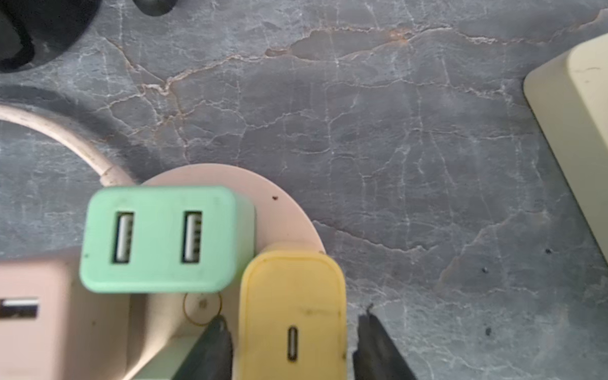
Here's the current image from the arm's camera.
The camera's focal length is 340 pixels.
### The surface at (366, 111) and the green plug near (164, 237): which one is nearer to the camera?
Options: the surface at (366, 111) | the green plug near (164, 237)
the green plug near (164, 237)

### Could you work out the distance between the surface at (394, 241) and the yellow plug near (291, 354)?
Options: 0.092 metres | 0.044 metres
0.092 metres

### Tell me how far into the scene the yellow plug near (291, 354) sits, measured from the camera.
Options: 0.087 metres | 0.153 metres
0.087 metres

